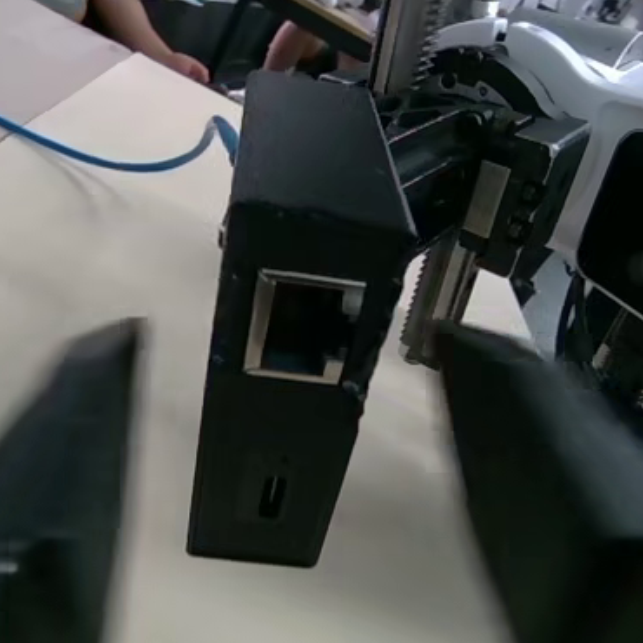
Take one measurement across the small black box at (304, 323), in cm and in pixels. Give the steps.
Physical span: about 2.2 cm
Opposite edges: (217, 312), (385, 334)
Span in the image = sqrt((385 - 217)^2 + (334 - 312)^2) = 169 px
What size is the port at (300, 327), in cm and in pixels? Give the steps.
Physical span: about 1.3 cm
Opposite edges: (252, 320), (354, 335)
Span in the image = sqrt((354 - 252)^2 + (335 - 320)^2) = 103 px
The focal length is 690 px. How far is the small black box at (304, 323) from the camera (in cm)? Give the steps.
Distance from the camera = focal length * physical span / span in the image = 690 * 2.2 / 169 = 9.0 cm
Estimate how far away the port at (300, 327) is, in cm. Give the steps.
Distance from the camera = focal length * physical span / span in the image = 690 * 1.3 / 103 = 8.7 cm
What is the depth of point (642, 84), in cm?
18.9
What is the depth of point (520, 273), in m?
0.168
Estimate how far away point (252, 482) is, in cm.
9.9
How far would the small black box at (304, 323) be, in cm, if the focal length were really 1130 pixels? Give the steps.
Distance from the camera = focal length * physical span / span in the image = 1130 * 2.2 / 169 = 14.7 cm
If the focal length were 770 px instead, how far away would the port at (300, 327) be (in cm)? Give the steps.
Distance from the camera = focal length * physical span / span in the image = 770 * 1.3 / 103 = 9.7 cm
